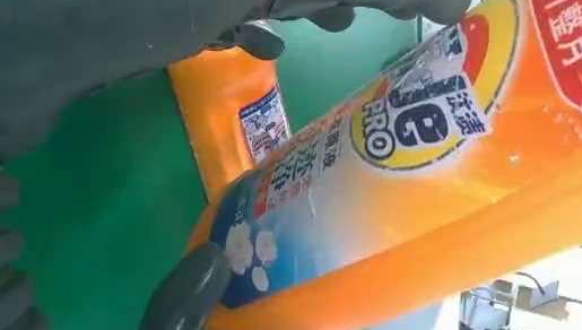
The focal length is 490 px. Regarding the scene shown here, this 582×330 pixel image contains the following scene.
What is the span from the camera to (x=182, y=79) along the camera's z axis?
13.31 inches

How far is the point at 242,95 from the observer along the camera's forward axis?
34.8 centimetres

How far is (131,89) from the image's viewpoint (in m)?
0.35

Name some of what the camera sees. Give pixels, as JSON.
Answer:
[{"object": "label", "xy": [428, 123]}]

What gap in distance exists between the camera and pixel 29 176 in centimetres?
30.3

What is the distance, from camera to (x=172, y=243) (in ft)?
1.35
